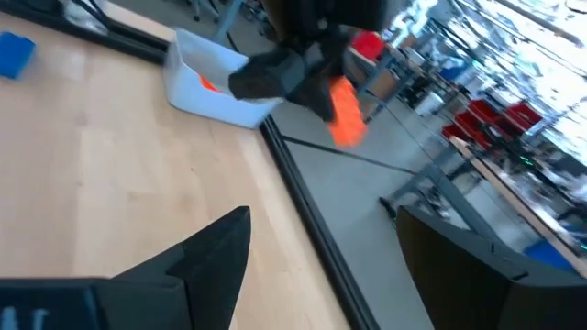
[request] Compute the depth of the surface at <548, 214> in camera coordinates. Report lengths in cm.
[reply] 215 cm
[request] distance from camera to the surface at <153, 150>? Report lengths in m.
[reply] 0.40 m
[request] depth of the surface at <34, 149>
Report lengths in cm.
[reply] 30 cm
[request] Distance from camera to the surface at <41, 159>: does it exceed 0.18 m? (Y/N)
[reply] Y
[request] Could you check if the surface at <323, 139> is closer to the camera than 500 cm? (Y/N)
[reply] Y
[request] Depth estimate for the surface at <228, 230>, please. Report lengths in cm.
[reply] 8 cm
